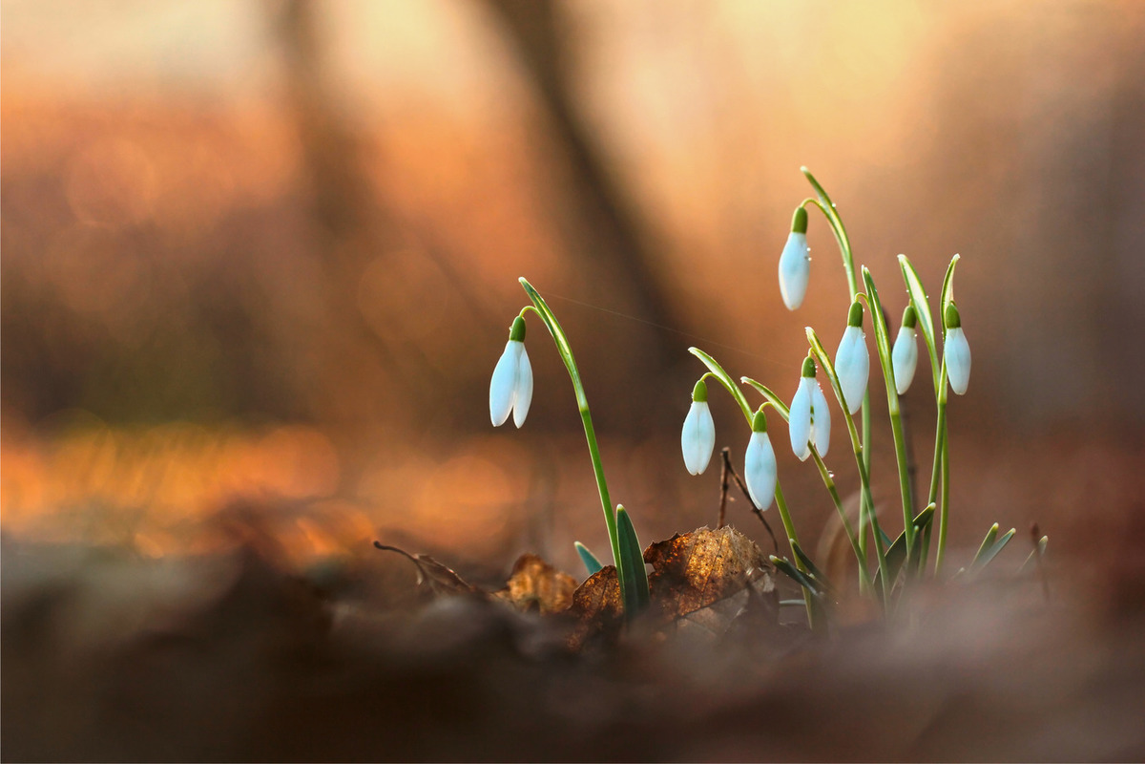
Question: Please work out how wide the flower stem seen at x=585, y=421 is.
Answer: approximately 0.3 centimeters

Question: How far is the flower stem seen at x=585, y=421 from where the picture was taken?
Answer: approximately 30.6 centimeters

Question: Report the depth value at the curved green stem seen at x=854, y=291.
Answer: approximately 31.4 centimeters

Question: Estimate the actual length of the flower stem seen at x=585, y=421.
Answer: approximately 11.2 centimeters

